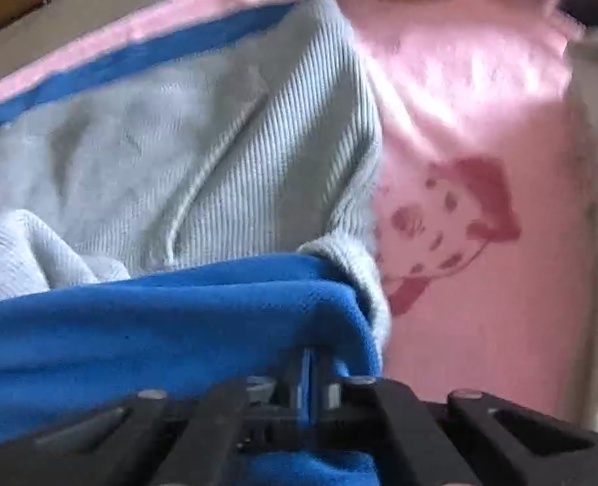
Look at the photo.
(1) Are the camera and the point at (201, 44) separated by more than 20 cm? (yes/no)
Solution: Yes.
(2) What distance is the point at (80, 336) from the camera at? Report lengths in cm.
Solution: About 15.7 cm from the camera.
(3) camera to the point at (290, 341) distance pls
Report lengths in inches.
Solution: 5.7 in from the camera.
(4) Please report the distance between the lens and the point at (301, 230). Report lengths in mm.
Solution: The camera is 215 mm from the point at (301, 230).
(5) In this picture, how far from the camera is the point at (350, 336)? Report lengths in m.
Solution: About 0.141 m from the camera.
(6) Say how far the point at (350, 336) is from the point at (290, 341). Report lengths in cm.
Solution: Straight line: 1.9 cm.
